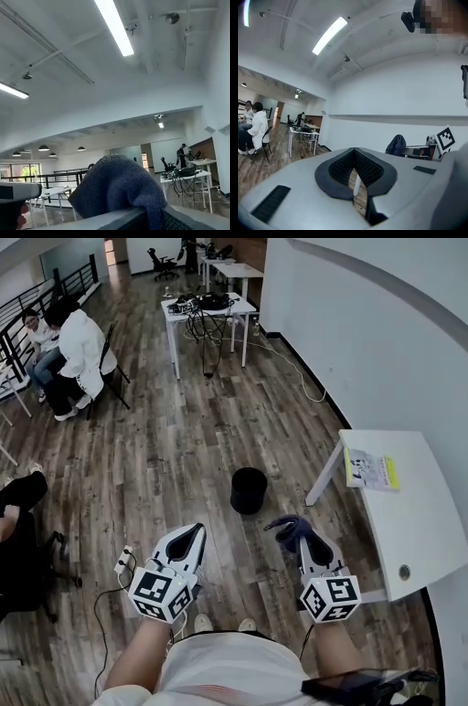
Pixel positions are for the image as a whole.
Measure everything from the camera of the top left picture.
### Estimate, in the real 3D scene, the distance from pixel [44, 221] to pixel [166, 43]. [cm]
approximately 483.3 cm

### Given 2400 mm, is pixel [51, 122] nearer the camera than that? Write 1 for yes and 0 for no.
0

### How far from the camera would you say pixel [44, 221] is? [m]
approximately 2.561 m

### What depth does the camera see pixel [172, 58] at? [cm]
approximately 297.8 cm

